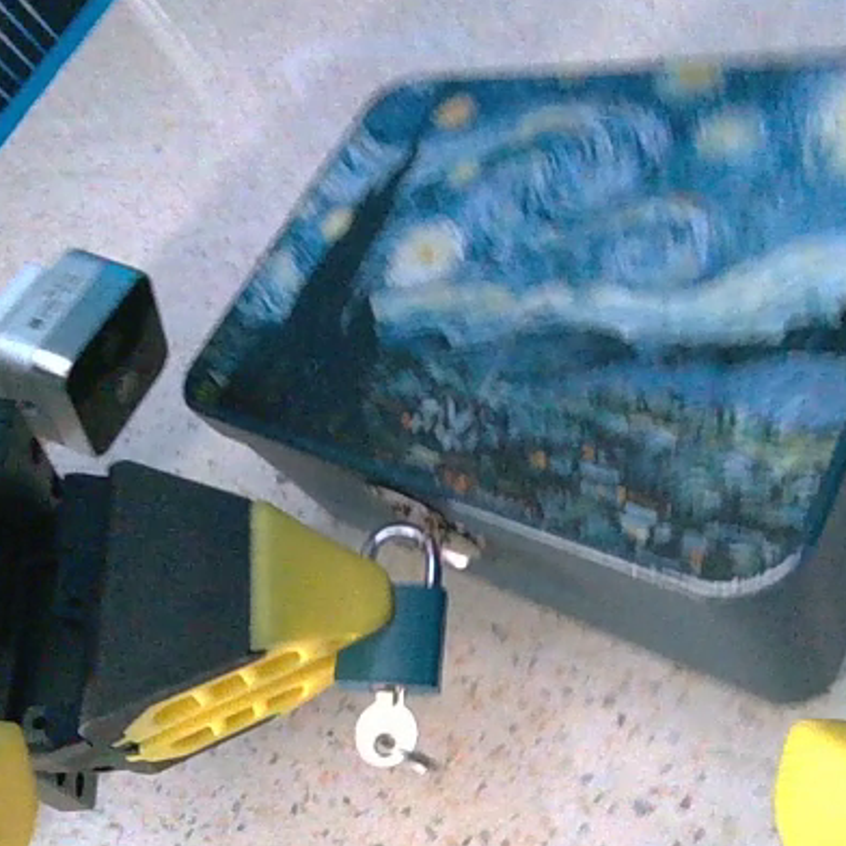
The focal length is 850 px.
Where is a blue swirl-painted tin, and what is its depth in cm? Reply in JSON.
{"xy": [646, 314], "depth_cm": 17.6}
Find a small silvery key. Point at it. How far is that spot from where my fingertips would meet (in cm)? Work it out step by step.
Where the fingertips would meet: at (402, 765), depth ~ 9.3 cm
Small silvery key: at (387, 734), depth ~ 20.4 cm
Ahead = object depth - fingertip depth = 20.4 - 9.3 = 11.1 cm
Right of the fingertips ~ -0.2 cm
Down from the fingertips ~ 3.4 cm
Distance = sqrt(ahead**2 + right**2 + down**2) = sqrt(11.1**2 + (-0.2)**2 + 3.4**2) = 11.6 cm
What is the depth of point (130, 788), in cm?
27.6
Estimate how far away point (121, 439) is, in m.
0.38
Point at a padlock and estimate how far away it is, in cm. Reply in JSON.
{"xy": [406, 629], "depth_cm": 19.5}
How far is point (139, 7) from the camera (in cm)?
66.2
